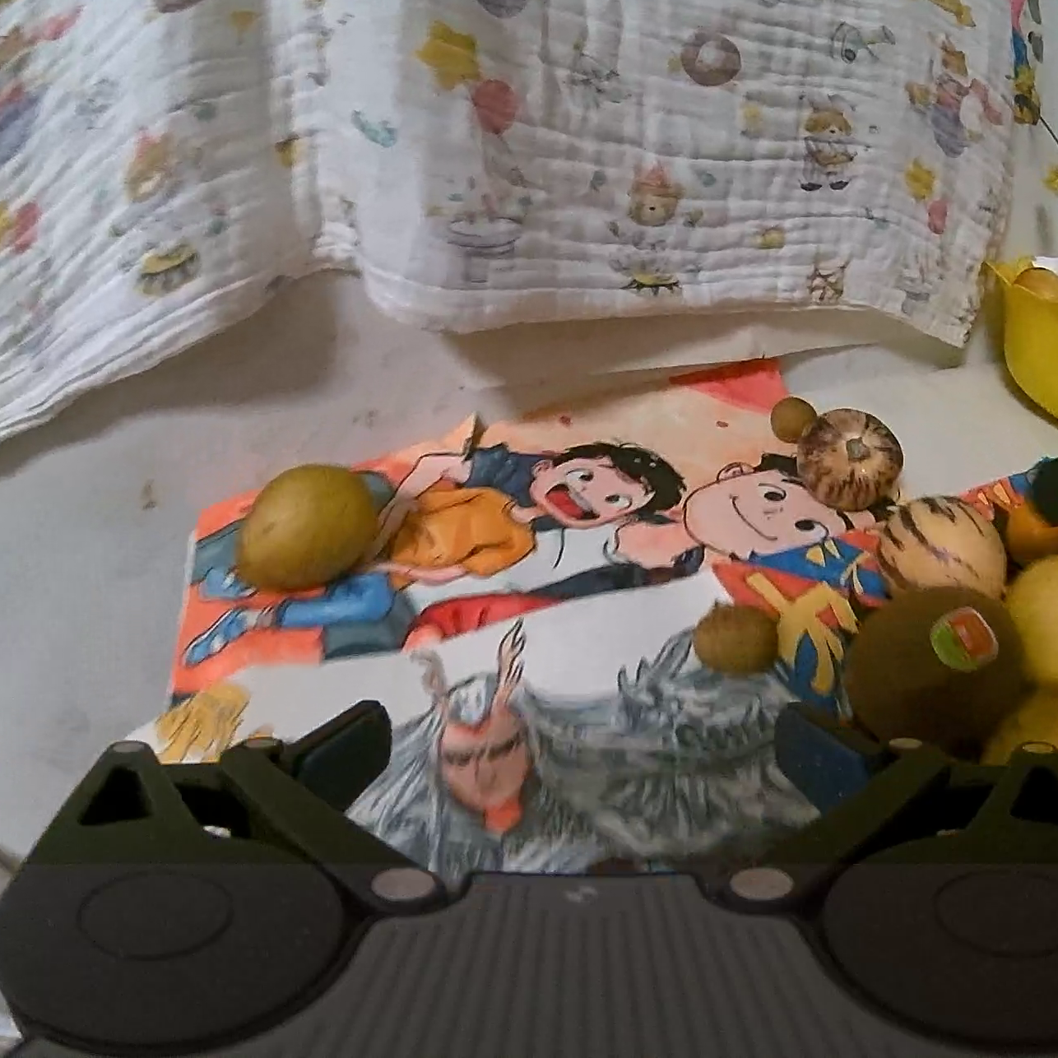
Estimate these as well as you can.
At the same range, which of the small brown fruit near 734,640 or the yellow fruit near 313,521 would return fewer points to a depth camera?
the small brown fruit
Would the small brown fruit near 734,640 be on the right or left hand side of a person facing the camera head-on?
left
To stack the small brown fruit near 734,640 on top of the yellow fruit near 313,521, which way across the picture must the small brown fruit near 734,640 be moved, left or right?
left
